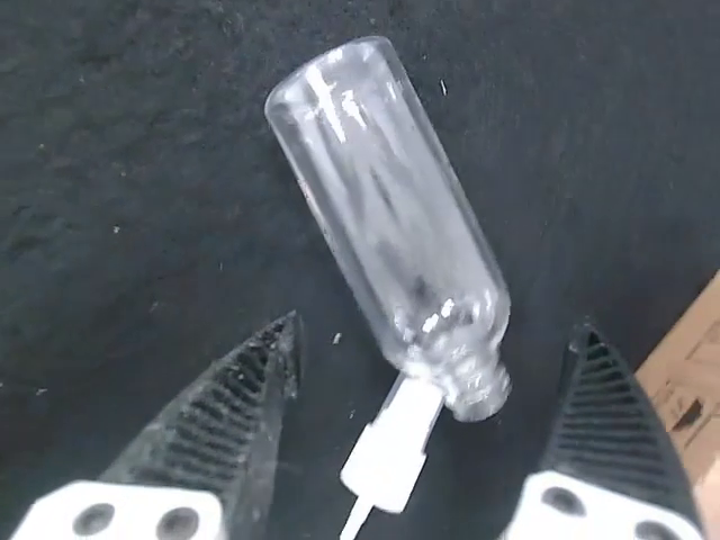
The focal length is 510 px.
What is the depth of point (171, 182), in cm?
16.8
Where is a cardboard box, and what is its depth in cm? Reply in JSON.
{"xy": [678, 376], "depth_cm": 17.0}
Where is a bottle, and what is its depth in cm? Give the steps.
Position in the image: (380, 188)
Edge pixels: (318, 58), (492, 415)
Size in the image = sqrt((492 - 318)**2 + (415 - 58)**2) = 397 px
Physical size ~ 11.7 cm
Distance = focal length * physical size / size in the image = 510 * 11.7 / 397 = 15.0 cm
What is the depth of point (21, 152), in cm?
16.3
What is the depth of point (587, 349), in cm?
11.3
